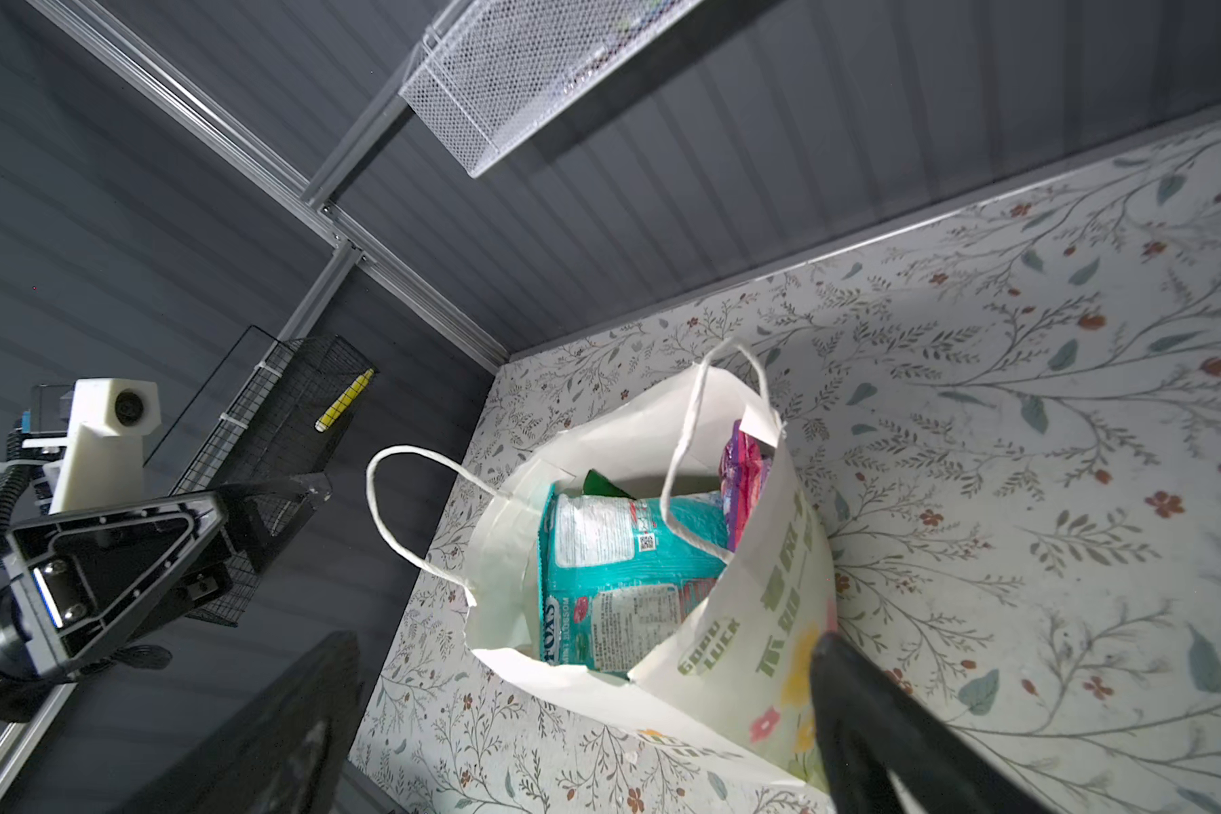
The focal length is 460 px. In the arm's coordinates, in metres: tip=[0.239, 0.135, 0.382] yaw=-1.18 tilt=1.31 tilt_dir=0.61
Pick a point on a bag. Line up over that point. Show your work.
Bag: pixel (713, 696)
Where the gripper would land: (924, 795)
Error right in the image ≈ -0.045 m
Error up in the image ≈ 0.026 m
Image right, in the arm's axes = (cos(yaw), sin(yaw)) = (cos(-1.18), sin(-1.18)) = (0.381, -0.925)
Image up, in the arm's axes = (-sin(yaw), cos(yaw)) = (0.925, 0.381)
Move = error right × image right + error up × image up = -0.045 × (0.381, -0.925) + 0.026 × (0.925, 0.381) = (0.007, 0.052) m
Target = tip + move = (0.239, 0.135) + (0.007, 0.052) = (0.246, 0.187) m
Distance to move = √(0.007² + 0.052²) = 0.052 m
Already lined up (within 0.02 m)? 0.052 ≥ 0.02, so no
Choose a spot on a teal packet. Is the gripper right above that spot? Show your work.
Teal packet: pixel (623, 578)
Where the gripper would land: (924, 795)
Error right in the image ≈ -0.105 m
Error up in the image ≈ 0.105 m
Image right, in the arm's axes = (cos(yaw), sin(yaw)) = (cos(-1.18), sin(-1.18)) = (0.381, -0.925)
Image up, in the arm's axes = (-sin(yaw), cos(yaw)) = (0.925, 0.381)
Move = error right × image right + error up × image up = -0.105 × (0.381, -0.925) + 0.105 × (0.925, 0.381) = (0.057, 0.137) m
Target = tip + move = (0.239, 0.135) + (0.057, 0.137) = (0.296, 0.272) m
Distance to move = √(0.057² + 0.137²) = 0.148 m
Lined up (within 0.02 m)? 0.148 ≥ 0.02, so no
